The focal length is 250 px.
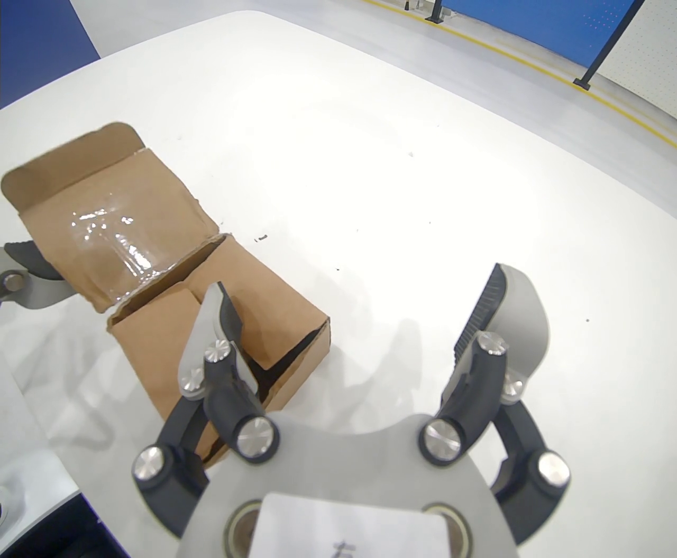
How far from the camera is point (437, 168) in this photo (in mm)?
311

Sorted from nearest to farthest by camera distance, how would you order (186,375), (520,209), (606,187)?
(186,375) → (520,209) → (606,187)

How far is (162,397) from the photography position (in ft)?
0.351

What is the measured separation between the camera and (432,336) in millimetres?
208

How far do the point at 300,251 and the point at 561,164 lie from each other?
14.62 inches

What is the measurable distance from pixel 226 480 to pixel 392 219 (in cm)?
24.5

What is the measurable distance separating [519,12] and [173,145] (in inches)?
123.99

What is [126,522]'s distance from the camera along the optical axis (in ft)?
0.427

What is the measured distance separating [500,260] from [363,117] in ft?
0.842

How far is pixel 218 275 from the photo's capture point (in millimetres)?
129

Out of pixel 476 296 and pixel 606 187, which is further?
pixel 606 187

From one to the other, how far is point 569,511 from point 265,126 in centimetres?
45.7

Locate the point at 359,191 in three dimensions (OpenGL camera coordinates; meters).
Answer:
(0.015, 0.082, -0.279)

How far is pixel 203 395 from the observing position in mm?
74

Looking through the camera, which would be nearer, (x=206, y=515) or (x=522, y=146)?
(x=206, y=515)

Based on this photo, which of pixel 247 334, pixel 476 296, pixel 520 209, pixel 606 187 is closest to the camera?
pixel 247 334

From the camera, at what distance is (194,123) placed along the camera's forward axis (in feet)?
1.015

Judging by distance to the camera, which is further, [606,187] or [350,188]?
[606,187]

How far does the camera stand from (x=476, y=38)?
90.00 inches

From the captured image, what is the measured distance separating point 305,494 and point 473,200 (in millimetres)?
308

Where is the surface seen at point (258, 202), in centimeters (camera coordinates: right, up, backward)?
(-9.0, 6.5, -25.8)

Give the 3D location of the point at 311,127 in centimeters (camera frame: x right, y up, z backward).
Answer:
(-4.6, 17.9, -32.6)

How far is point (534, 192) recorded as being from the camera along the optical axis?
30.7 centimetres
